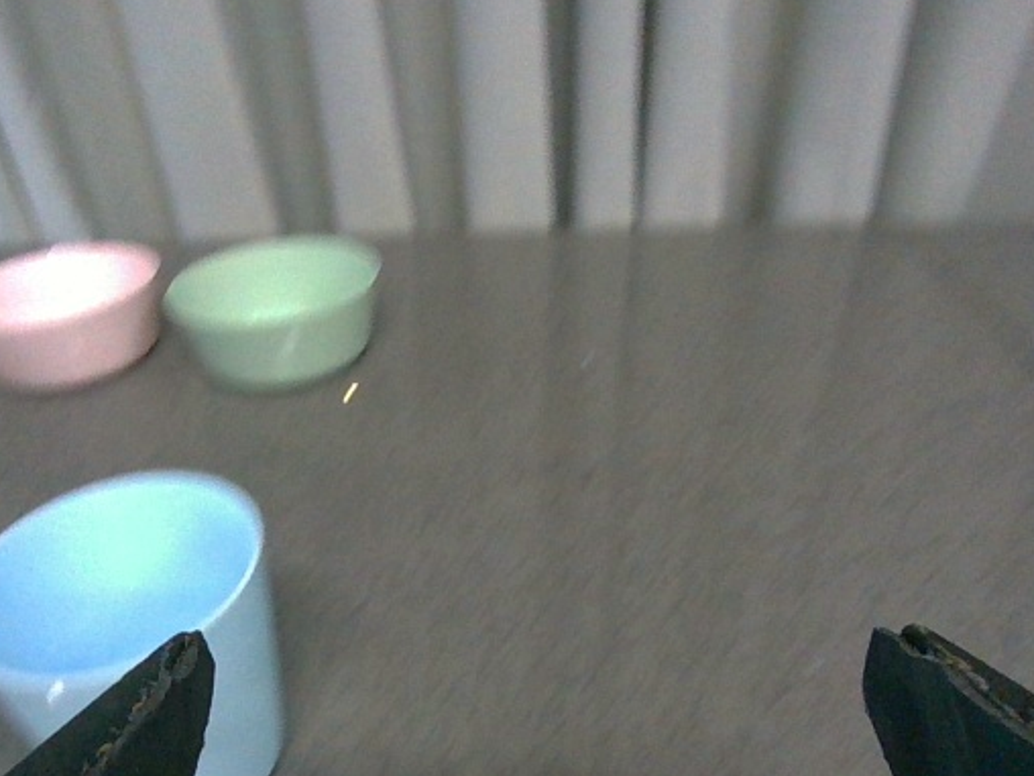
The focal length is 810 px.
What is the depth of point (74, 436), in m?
0.441
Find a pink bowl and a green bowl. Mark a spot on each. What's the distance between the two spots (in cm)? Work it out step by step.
Pink bowl: at (94, 324), depth ≈ 45.7 cm
Green bowl: at (283, 343), depth ≈ 43.6 cm
Gap in the image plane ≈ 11.3 cm
Depth gap = 45.7 - 43.6 = 2.1 cm
Total distance = √(gap in the image plane² + depth gap²) = √(11.3² + 2.1²) = 11.5 cm
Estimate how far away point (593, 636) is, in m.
0.303
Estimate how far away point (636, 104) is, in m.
0.575
